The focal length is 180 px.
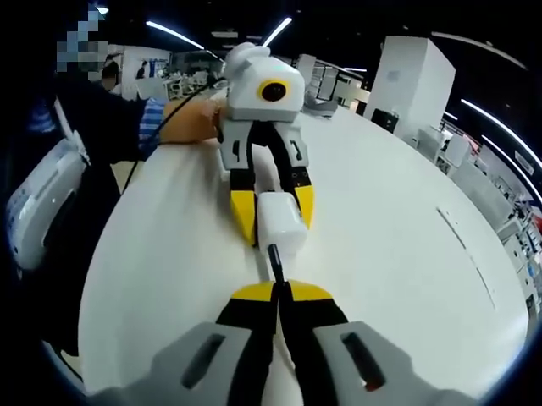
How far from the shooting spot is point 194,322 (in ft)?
0.306

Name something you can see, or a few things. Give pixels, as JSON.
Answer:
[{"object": "thin dark Type-C cable", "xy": [274, 260]}]

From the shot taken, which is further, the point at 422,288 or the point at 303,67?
the point at 303,67

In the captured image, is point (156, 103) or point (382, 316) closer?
point (382, 316)

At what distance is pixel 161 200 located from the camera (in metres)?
0.172

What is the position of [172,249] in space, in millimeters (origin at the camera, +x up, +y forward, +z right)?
(-41, 133, -95)

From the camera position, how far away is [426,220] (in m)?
0.252

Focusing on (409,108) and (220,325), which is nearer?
(220,325)

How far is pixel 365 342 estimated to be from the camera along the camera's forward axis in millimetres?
44

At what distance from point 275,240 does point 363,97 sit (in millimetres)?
4110

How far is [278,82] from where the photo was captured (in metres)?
0.136

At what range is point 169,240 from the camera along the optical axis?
0.454ft

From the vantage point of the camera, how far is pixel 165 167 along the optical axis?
22.1 cm

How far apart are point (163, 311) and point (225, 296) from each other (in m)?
0.051

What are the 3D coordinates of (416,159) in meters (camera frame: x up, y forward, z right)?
(0.207, 0.634, 0.632)

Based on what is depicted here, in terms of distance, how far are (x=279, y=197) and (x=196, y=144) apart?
0.236 meters

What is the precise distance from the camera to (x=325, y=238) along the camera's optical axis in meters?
0.179

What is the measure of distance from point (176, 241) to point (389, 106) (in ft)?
11.151
